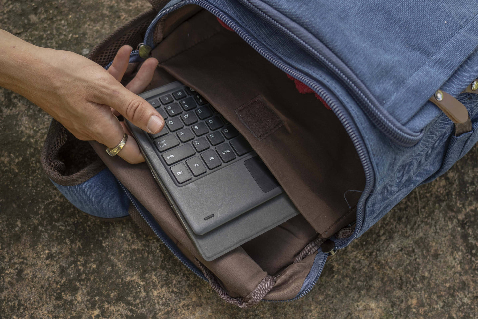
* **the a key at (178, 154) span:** 3.0 centimeters
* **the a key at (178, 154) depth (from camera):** 42.5 centimeters
